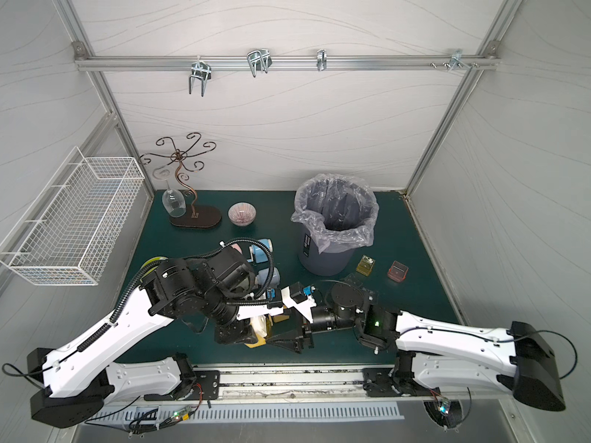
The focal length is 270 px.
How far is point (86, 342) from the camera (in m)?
0.38
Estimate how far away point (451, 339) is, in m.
0.48
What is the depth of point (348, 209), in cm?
90.6
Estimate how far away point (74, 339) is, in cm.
40.3
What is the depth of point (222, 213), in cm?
113.0
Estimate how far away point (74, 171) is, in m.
0.73
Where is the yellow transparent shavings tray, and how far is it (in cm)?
(365, 265), 99.5 cm
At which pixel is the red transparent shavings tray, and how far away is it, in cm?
(398, 272), 97.5 cm
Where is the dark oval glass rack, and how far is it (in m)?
(208, 217), 1.133 m
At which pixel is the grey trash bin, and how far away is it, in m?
(312, 263), 0.980 m
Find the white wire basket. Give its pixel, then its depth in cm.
(68, 234), 69.8 cm
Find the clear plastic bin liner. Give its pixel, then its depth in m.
(337, 211), 0.973 m
